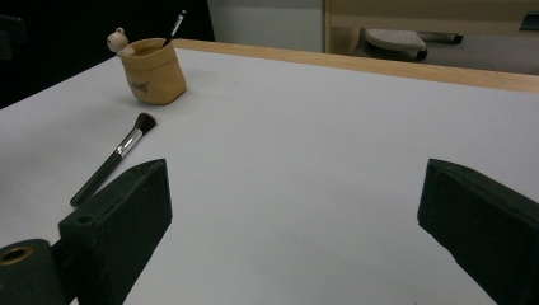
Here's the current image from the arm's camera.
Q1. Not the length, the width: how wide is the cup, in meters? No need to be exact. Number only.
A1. 0.08

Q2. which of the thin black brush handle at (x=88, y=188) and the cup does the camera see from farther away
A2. cup

